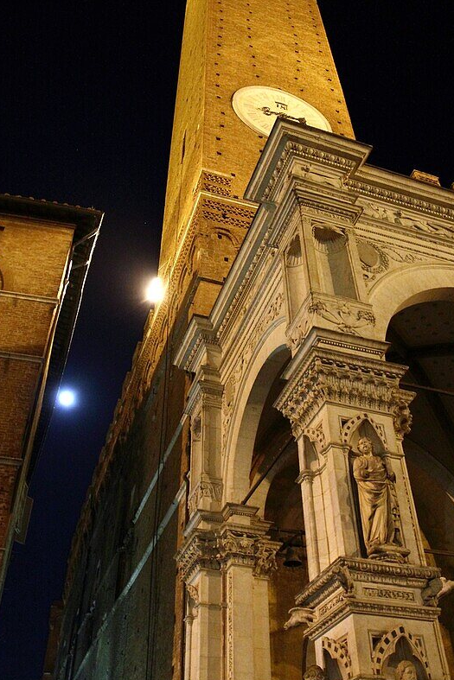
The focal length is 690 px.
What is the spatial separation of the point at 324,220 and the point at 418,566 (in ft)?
14.0

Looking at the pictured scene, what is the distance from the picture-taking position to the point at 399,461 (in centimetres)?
678

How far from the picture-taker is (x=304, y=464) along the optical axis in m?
7.03

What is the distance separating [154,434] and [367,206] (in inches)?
321

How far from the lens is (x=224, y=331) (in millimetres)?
11297

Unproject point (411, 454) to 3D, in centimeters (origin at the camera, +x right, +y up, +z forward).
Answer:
(320, -199, 1215)

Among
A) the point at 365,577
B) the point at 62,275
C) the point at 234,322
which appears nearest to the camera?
the point at 365,577

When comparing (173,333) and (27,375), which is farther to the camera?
(173,333)

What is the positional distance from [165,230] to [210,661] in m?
13.7

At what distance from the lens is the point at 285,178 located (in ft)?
29.4

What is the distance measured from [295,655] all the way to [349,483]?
17.5 ft

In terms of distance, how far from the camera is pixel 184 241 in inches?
645

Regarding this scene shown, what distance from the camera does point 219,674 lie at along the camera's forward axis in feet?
28.8

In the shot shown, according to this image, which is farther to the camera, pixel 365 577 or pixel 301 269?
pixel 301 269

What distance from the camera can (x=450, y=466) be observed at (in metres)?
12.0

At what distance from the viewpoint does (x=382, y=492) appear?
254 inches

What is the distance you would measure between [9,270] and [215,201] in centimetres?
494

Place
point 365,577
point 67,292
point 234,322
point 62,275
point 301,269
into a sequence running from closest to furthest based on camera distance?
1. point 365,577
2. point 301,269
3. point 234,322
4. point 62,275
5. point 67,292

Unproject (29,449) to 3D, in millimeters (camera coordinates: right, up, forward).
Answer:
(-3769, -2088, 13350)

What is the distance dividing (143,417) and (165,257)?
4647mm

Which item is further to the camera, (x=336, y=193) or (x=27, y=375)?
(x=27, y=375)

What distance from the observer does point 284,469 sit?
1182 centimetres

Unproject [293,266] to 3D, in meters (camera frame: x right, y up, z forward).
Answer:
(0.83, 0.92, 8.54)
